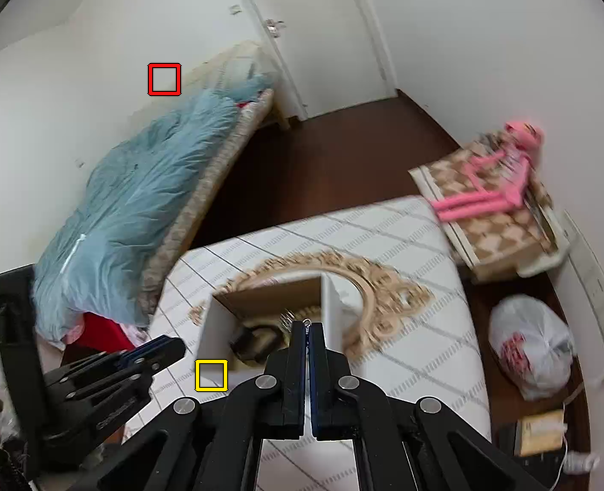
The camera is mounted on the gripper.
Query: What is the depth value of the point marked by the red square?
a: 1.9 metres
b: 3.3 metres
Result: a
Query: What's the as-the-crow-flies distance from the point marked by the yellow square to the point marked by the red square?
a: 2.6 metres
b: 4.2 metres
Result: a
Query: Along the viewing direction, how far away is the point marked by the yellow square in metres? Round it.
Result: 0.3 metres.
